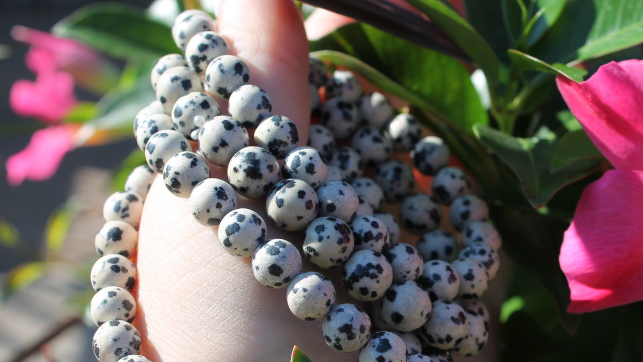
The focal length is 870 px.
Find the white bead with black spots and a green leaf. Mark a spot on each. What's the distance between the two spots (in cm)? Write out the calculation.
White bead with black spots: pixel (254, 172), depth ≈ 14.8 cm
Green leaf: pixel (534, 163), depth ≈ 16.0 cm
Gap in the image plane ≈ 5.0 cm
Depth gap = 16.0 − 14.8 = 1.2 cm
Straight-line distance = √(gap in the image plane² + depth gap²) = √(5.0² + 1.2²) = 5.1 cm
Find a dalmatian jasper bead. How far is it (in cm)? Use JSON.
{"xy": [404, 305], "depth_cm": 15.0}
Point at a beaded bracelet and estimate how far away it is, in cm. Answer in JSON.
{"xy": [309, 205], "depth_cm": 14.8}
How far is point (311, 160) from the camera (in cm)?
15.2
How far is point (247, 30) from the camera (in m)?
0.166
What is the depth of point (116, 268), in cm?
15.8
